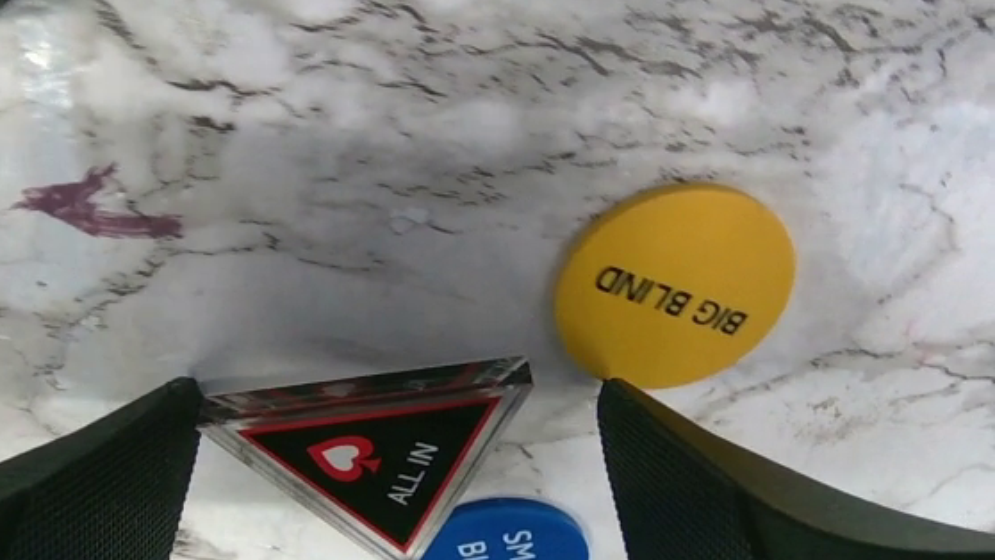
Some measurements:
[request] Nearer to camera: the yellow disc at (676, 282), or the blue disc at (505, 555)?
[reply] The yellow disc
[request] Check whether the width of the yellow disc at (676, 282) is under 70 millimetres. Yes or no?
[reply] Yes
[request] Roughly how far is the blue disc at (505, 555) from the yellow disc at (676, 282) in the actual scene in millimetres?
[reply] Roughly 90 millimetres
